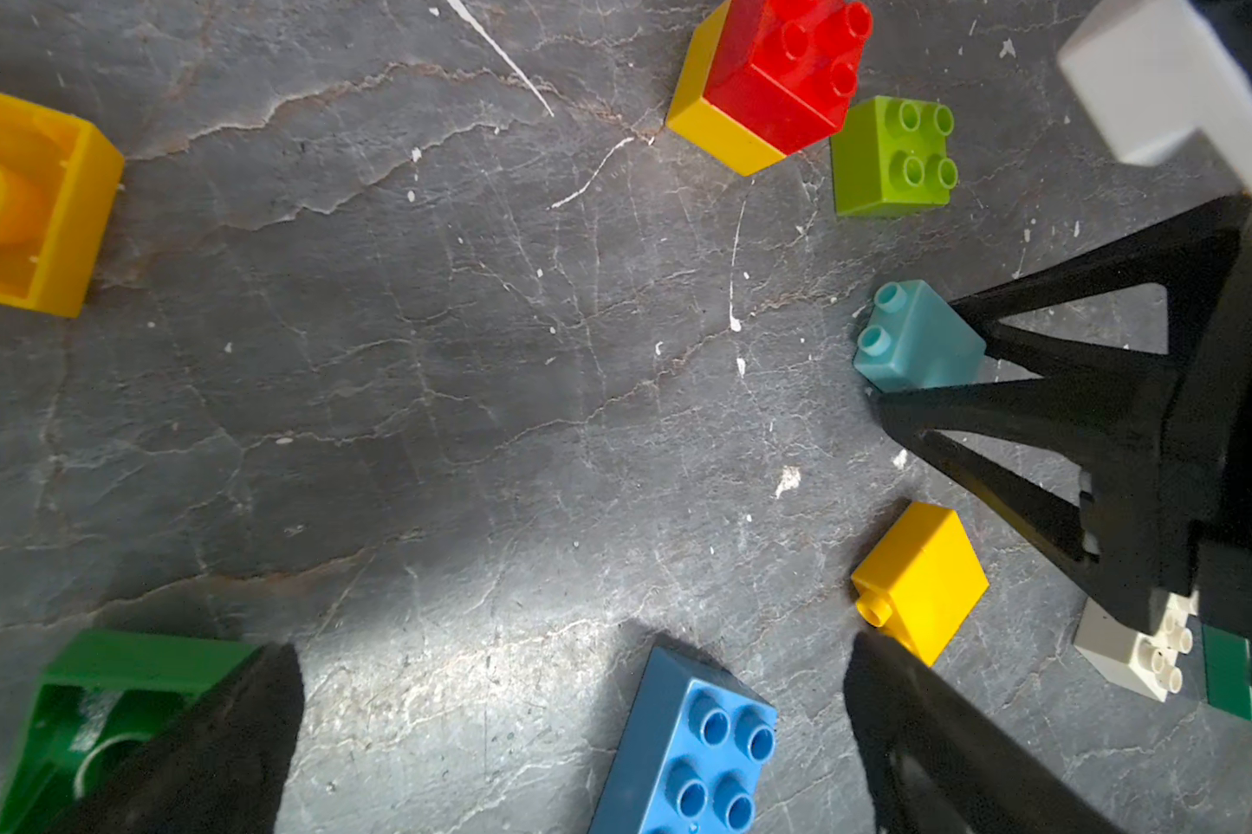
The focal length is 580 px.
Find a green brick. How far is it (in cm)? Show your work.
Location: (892, 166)
Endpoints: (833, 160), (945, 152)
Span in the image = √((945 - 833)² + (160 - 152)²) = 112 px
True span ≈ 3.6 cm
Depth = focal length · true span / span in the image = 580 · 3.6 / 112 = 18.6 cm
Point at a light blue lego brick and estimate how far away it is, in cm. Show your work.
Location: (678, 798)
Endpoints: (611, 769), (752, 819)
Span in the image = √((752 - 611)² + (819 - 769)²) = 150 px
True span ≈ 3.7 cm
Depth = focal length · true span / span in the image = 580 · 3.7 / 150 = 14.3 cm
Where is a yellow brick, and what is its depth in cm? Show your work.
Location: (921, 581)
Endpoints: (878, 543), (971, 610)
Span in the image = √((971 - 878)² + (610 - 543)²) = 115 px
True span ≈ 3.7 cm
Depth = focal length · true span / span in the image = 580 · 3.7 / 115 = 18.7 cm
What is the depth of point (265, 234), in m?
0.129
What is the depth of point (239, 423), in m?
0.126
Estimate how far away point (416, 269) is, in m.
0.142
